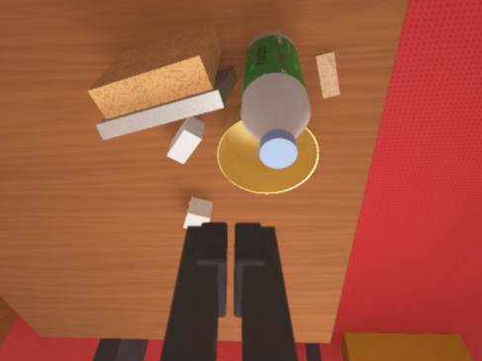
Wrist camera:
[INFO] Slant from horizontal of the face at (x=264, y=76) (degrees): 90
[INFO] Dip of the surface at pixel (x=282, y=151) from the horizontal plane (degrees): 0
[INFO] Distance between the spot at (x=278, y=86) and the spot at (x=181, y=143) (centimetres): 20.9
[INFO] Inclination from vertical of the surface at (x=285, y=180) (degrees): 4
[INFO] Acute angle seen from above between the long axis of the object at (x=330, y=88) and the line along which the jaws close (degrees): 71
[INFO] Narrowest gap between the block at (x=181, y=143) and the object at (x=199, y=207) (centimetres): 10.8
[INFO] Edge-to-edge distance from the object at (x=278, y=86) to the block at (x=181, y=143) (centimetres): 10.3
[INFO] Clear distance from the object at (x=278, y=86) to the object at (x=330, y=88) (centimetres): 2.2
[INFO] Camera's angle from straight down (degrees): 43
